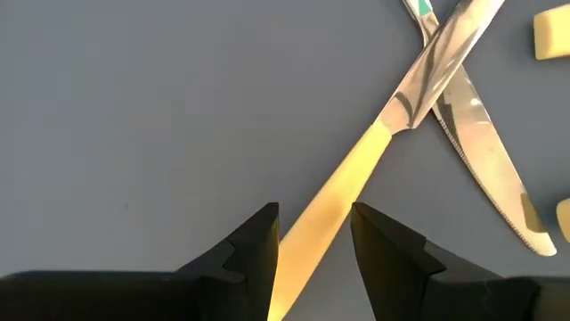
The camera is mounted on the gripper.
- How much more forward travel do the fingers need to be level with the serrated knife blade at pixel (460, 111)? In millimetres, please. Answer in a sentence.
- Ignoring sideways offset, the serrated knife blade at pixel (460, 111) is ahead of the fingertips along the gripper's pointing direction by 22 mm.
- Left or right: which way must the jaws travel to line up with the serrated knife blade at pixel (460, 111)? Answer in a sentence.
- To grasp the serrated knife blade at pixel (460, 111), the jaws have to slide right.
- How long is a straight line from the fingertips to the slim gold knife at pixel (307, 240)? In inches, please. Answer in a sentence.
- The Euclidean distance from the gripper fingertips to the slim gold knife at pixel (307, 240) is 0.5 in.
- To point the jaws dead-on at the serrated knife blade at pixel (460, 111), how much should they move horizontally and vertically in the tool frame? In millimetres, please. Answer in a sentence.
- To center the serrated knife blade at pixel (460, 111) on the tool axis, the gripper moves 61 mm right and 35 mm up.
